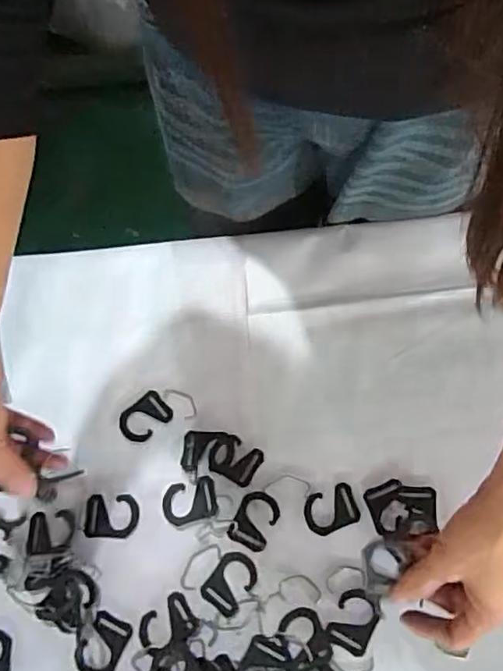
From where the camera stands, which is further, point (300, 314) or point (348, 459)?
point (300, 314)

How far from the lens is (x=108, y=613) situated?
0.483 meters

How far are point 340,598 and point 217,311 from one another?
27.2cm

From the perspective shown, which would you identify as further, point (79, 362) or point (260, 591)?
point (79, 362)

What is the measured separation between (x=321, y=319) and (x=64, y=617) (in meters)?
0.324

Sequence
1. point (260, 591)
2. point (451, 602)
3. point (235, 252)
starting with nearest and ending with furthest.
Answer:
point (451, 602) → point (260, 591) → point (235, 252)

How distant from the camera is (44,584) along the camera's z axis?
0.497 meters

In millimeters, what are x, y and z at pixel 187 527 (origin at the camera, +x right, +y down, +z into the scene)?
(-49, 159, 495)

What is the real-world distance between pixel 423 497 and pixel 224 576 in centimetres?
17.4

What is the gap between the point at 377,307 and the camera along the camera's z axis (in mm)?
537

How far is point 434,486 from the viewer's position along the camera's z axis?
1.551 feet

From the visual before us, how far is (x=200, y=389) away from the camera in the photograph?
53.3cm

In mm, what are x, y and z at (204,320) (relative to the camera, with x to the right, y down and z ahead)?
(-40, -14, 555)

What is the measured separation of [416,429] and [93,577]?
29.2cm

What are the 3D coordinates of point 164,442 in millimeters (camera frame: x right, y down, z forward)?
(-71, 93, 524)

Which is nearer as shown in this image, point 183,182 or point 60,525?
point 60,525

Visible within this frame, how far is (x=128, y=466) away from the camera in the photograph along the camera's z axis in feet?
1.724

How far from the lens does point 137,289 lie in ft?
1.897

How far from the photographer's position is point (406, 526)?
0.466 meters

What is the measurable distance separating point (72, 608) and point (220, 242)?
1.126ft

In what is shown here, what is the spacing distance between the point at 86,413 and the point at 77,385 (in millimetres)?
28

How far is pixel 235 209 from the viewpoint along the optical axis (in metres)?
0.573

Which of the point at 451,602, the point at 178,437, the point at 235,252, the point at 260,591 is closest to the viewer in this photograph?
the point at 451,602
